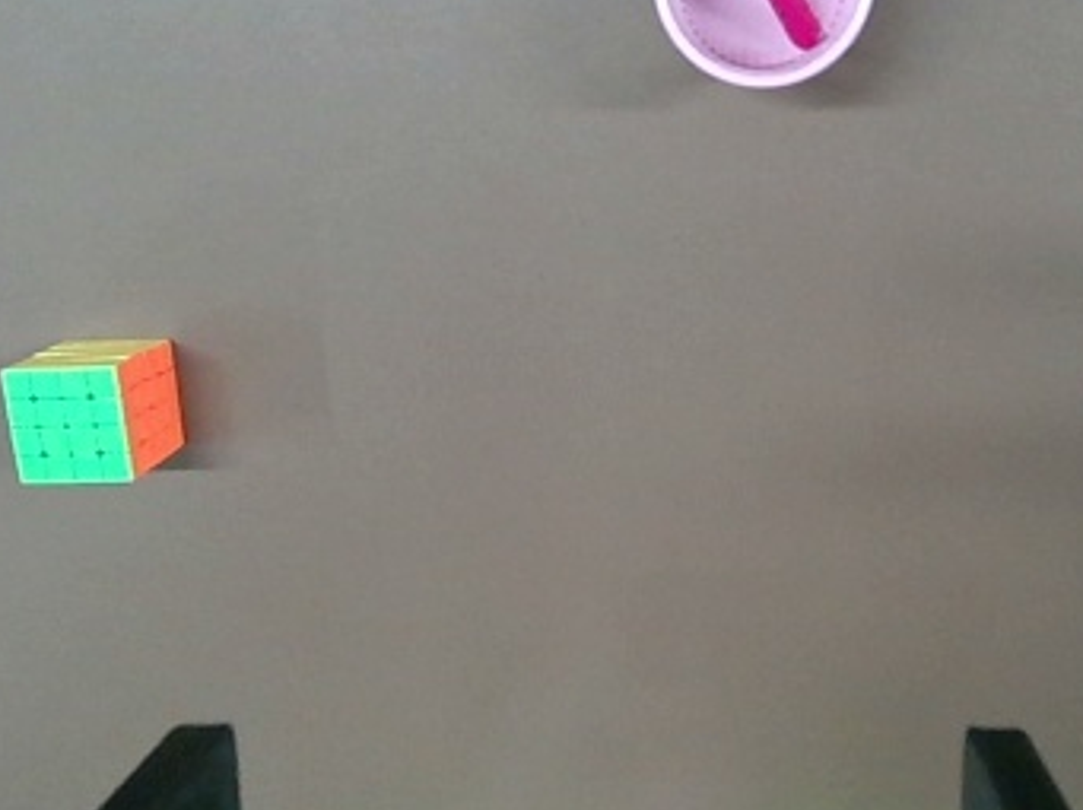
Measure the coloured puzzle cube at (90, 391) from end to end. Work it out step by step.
True span ~ 7.4 cm
Endpoints: (85, 340), (100, 482)
Apparent span = sqrt((100 - 85)**2 + (482 - 340)**2) = 143 px
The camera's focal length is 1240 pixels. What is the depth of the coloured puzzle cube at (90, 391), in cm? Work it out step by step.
Distance = focal length * true span / apparent span = 1240 * 7.4 / 143 = 64.2 cm
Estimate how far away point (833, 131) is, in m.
0.604
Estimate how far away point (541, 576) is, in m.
0.667
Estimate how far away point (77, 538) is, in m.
0.677
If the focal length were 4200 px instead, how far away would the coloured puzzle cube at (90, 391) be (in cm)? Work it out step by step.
Distance = focal length * true span / apparent span = 4200 * 7.4 / 143 = 217.3 cm
